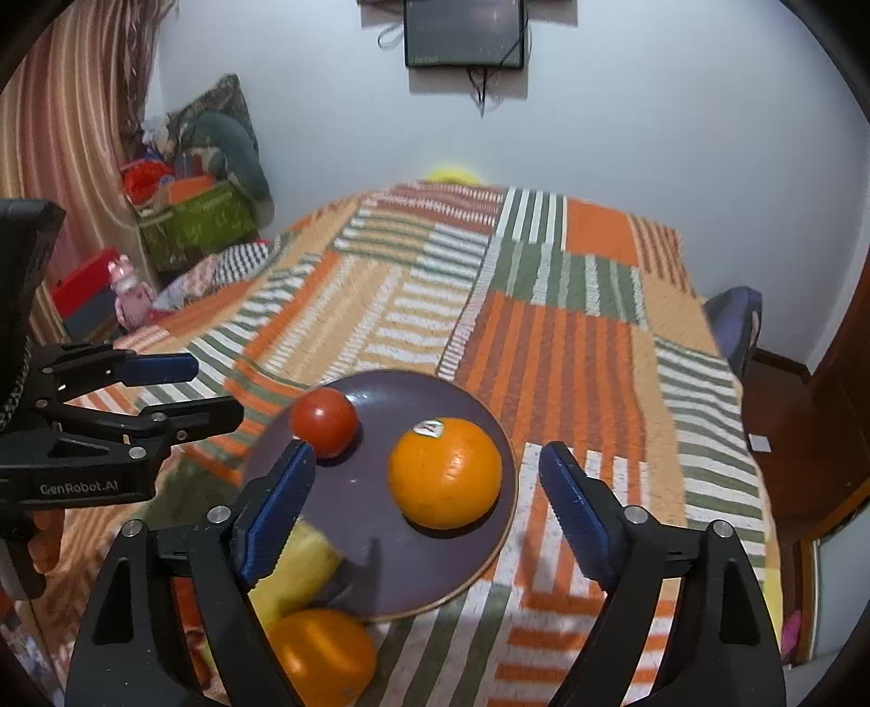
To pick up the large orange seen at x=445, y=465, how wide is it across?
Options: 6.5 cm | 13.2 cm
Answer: 6.5 cm
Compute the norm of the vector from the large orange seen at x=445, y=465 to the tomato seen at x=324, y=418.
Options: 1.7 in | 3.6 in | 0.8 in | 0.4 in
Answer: 3.6 in
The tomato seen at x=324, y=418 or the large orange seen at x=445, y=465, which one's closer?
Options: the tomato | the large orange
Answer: the large orange
